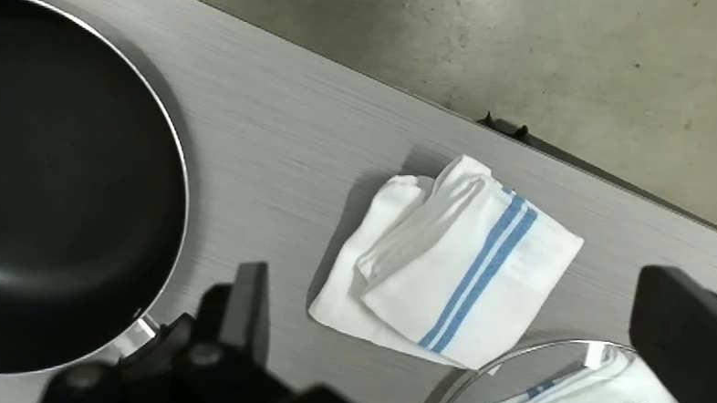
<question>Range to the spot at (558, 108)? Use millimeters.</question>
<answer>1402</answer>
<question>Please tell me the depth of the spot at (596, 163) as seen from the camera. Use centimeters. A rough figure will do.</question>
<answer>144</answer>
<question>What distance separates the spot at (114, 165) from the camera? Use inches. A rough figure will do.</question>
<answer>20</answer>
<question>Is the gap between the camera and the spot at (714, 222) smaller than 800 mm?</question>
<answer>No</answer>
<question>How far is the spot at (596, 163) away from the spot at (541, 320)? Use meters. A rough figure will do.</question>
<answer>0.95</answer>
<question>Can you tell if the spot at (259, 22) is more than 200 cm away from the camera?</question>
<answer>No</answer>
